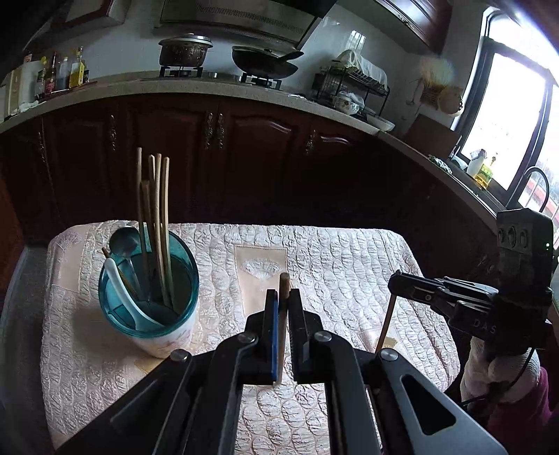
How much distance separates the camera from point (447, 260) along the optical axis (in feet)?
2.17

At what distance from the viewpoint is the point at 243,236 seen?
39.0 centimetres

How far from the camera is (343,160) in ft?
3.32

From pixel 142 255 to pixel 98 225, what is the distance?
0.625ft

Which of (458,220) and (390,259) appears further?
(458,220)

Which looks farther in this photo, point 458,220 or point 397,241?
point 458,220

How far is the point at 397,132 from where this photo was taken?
130.4 cm

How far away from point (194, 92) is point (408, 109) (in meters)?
1.49

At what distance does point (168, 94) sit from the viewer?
551 millimetres

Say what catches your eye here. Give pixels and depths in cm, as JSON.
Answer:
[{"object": "utensil cup", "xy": [148, 290], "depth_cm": 22.8}, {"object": "quilted table", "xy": [349, 266], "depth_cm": 45.9}]

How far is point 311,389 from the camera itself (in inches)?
10.07

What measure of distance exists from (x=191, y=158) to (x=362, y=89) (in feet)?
4.38

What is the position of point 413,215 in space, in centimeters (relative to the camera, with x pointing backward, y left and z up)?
(-81.0, -59.3, 11.3)

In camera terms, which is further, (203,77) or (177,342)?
(203,77)

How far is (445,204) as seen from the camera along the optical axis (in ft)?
2.13

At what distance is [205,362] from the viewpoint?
0.07 m

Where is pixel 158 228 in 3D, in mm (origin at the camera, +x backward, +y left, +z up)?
(-212, 134, 13)

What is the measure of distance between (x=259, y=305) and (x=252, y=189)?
72.5 centimetres
